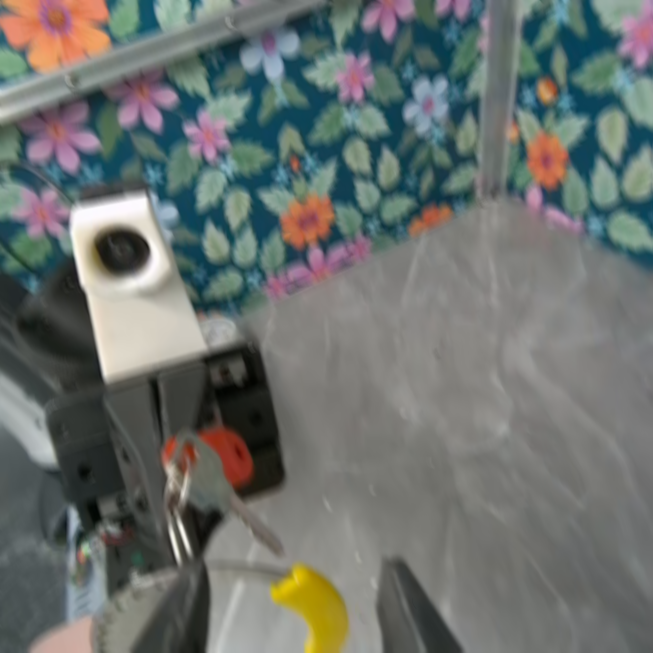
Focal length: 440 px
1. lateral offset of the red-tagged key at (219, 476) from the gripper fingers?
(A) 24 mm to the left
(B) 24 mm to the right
A
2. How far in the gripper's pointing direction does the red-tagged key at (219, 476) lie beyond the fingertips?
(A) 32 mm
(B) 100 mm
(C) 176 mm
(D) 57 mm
D
